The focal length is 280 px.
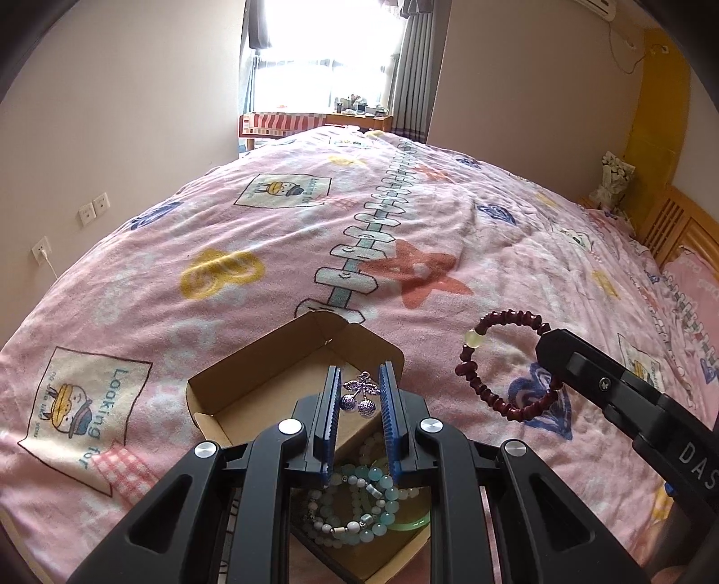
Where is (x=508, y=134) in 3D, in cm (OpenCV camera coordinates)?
(99.4, -115.1, 135.7)

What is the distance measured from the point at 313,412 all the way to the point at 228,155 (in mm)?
2133

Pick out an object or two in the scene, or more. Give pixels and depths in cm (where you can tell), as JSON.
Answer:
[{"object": "green bangle", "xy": [411, 524]}, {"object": "red star", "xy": [418, 276], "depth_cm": 39.8}, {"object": "dark red bead bracelet", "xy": [503, 364]}, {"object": "bright window", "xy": [323, 45]}, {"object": "striped low bench", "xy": [283, 123], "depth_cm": 165.5}, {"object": "small silver cherry charm", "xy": [359, 398]}]

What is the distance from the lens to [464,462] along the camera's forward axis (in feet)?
0.204

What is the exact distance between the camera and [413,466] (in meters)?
0.066

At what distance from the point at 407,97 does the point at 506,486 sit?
2526 millimetres

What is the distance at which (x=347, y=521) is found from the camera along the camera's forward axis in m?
0.177

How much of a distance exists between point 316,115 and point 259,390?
1.998m

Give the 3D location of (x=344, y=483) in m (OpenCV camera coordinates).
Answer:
(-0.011, 0.146, 0.198)

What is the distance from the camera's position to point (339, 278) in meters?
0.369

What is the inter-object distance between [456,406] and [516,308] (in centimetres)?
20.9

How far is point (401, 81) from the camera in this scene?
5.518ft

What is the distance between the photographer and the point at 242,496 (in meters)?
0.051

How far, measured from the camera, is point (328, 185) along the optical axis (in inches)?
23.30

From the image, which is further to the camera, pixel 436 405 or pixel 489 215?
pixel 489 215

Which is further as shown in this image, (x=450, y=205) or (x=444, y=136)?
(x=444, y=136)

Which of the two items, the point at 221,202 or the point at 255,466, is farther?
the point at 221,202

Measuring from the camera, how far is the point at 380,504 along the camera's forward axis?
18.0 cm
